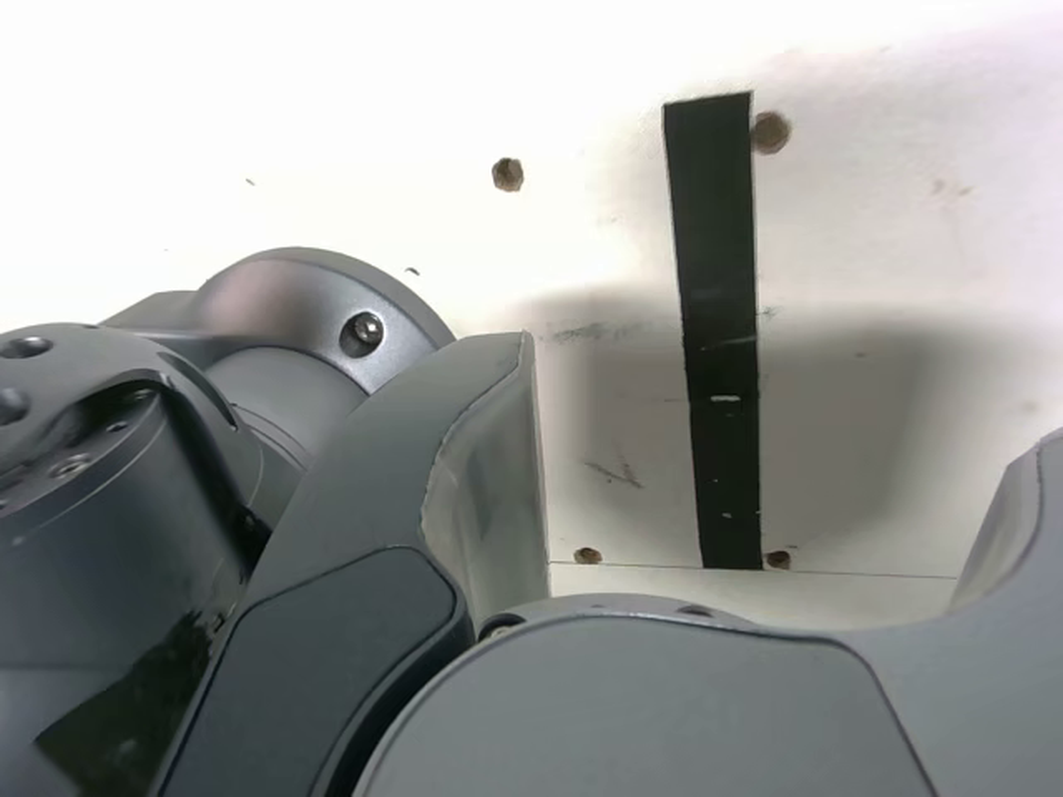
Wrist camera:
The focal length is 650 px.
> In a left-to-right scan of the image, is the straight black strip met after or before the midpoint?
after
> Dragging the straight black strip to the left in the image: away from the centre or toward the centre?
toward the centre
